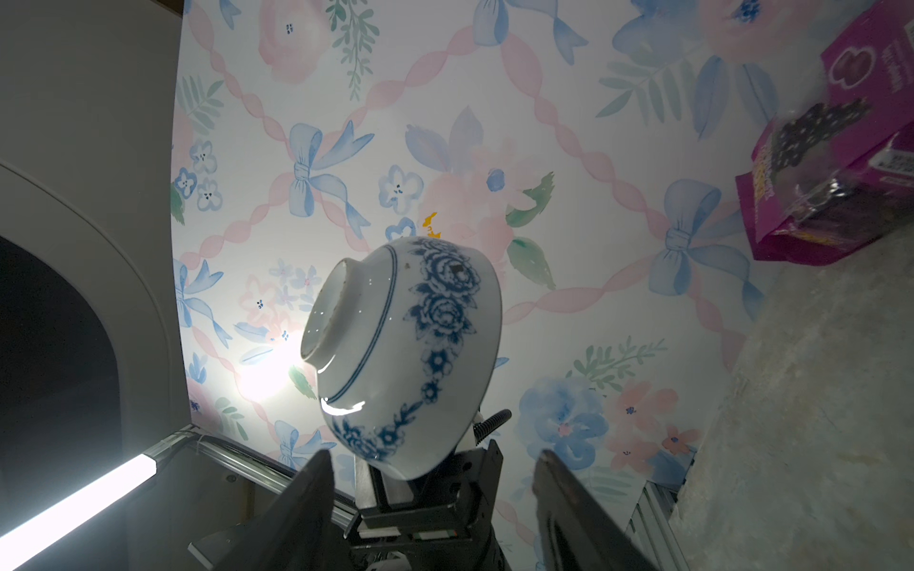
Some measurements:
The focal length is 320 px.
To point straight at the blue floral bowl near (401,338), the robot's hand shifts in its camera picture up.
With respect to the fingers, the blue floral bowl is located on the left.
The blue floral bowl lies ahead of the gripper tips, along the gripper axis, by three centimetres.
